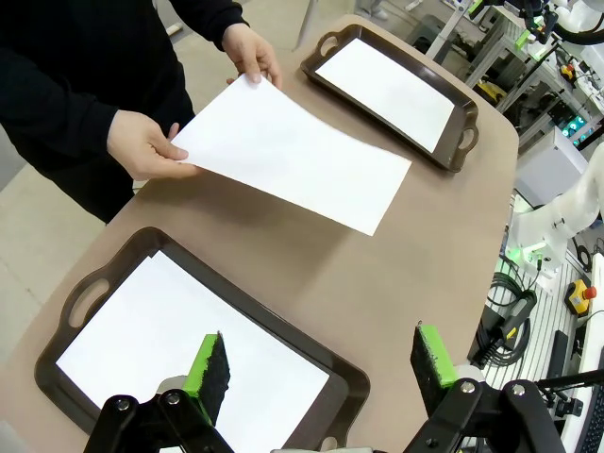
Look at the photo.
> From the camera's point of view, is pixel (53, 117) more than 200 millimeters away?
Yes.
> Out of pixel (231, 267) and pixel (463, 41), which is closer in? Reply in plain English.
The closer one is pixel (231, 267).
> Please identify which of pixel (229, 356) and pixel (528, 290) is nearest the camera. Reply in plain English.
Pretty sure it's pixel (229, 356).
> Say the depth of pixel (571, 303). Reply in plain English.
804 millimeters, roughly.
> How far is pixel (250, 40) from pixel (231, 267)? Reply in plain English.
About 343 millimeters.
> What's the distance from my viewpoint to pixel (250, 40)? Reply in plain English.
Looks like 459 millimeters.
